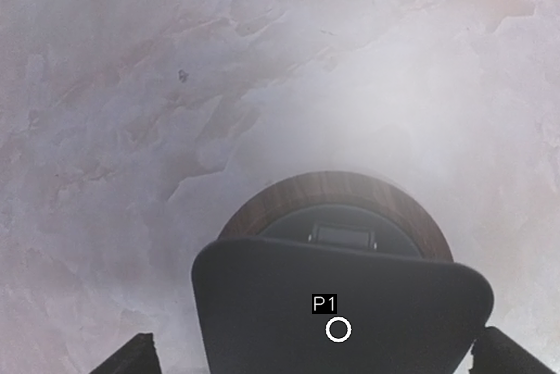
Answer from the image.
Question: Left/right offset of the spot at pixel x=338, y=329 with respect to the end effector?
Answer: Right by 5 mm

